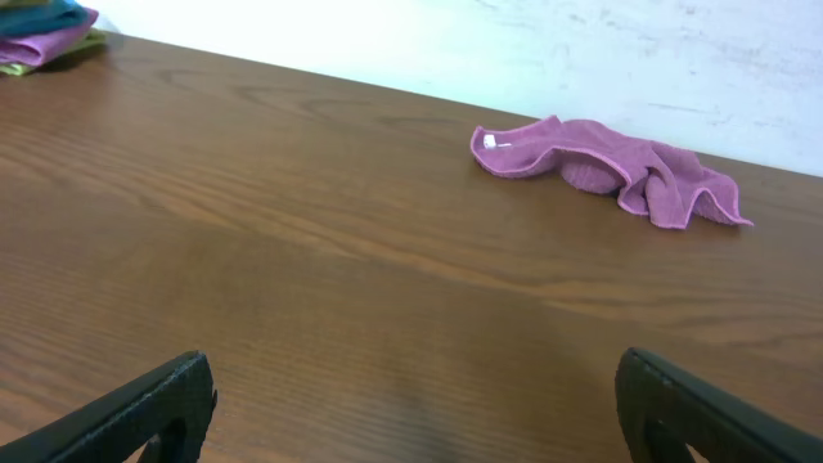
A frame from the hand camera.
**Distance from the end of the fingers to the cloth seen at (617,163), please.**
40.9 cm

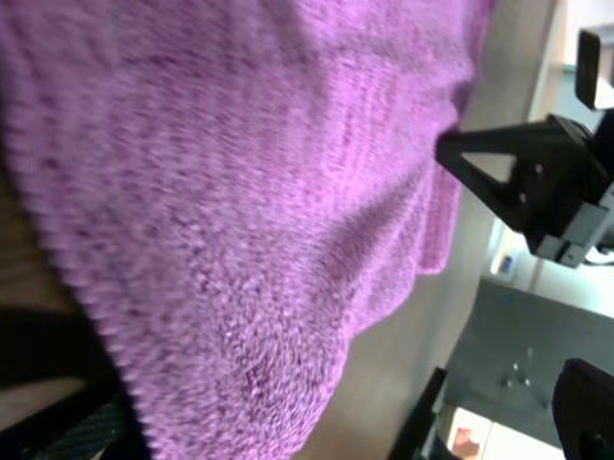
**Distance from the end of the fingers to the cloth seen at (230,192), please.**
6.0 cm

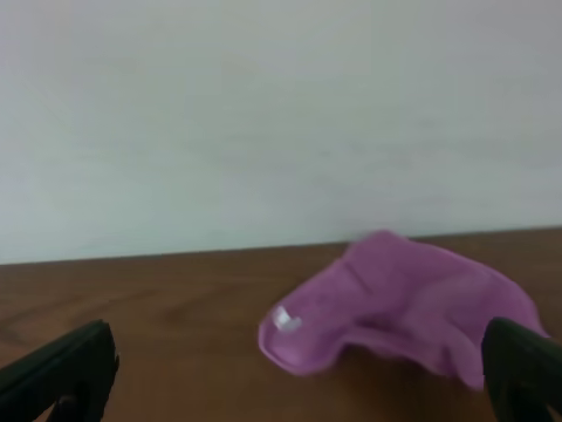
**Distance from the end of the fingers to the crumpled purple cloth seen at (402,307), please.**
33.6 cm

